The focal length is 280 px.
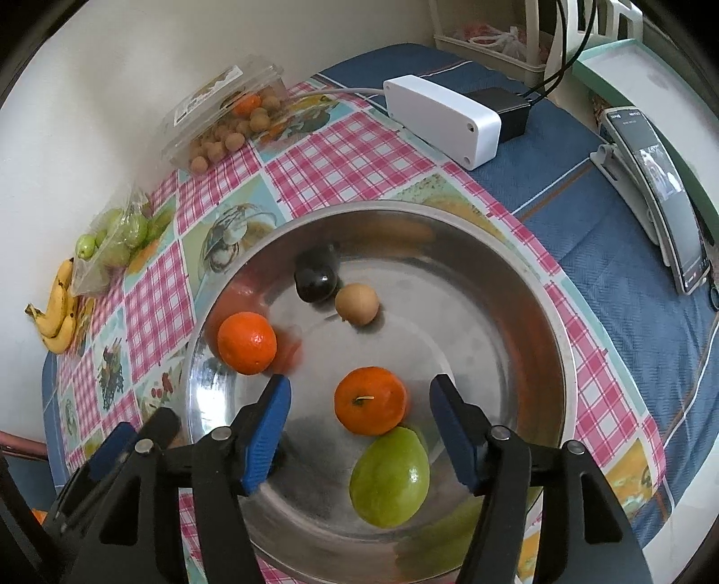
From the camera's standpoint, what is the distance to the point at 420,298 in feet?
0.535

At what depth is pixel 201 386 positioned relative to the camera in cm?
16.2

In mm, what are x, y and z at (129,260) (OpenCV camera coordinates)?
(-320, -67, 283)

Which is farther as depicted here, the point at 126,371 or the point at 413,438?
the point at 126,371

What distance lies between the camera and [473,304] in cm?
14.9

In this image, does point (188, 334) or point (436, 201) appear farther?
point (188, 334)

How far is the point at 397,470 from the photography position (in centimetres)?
10.9

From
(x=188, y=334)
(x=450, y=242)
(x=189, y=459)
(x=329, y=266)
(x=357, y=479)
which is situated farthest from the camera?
(x=188, y=334)

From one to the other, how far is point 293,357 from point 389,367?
6.3cm

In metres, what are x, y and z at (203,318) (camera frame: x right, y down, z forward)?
(-0.105, 0.007, 0.167)

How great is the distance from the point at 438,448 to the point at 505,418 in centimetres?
4.1

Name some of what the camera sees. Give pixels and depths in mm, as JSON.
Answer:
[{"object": "green fruit", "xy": [389, 479], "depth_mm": 108}]

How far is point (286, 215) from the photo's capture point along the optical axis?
0.218m

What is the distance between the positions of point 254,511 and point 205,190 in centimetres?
32.2

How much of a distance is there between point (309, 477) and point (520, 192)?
0.810ft

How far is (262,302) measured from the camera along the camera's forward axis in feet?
0.607

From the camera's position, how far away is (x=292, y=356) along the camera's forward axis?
0.577ft

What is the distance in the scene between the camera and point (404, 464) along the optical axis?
110mm
